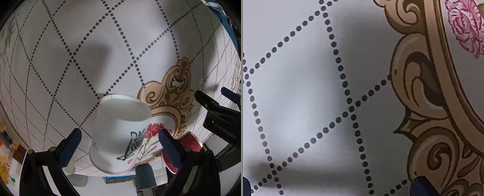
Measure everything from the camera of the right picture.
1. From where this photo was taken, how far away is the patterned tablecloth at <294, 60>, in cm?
11.6 centimeters from the camera.
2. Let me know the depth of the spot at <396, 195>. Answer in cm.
The depth is 12.3 centimeters.
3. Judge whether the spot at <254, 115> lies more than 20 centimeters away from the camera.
nope
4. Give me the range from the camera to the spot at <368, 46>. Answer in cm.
It's 12.0 centimeters away.
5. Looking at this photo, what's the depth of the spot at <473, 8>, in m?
That's 0.126 meters.
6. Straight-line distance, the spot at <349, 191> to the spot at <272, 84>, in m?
roughly 0.083 meters
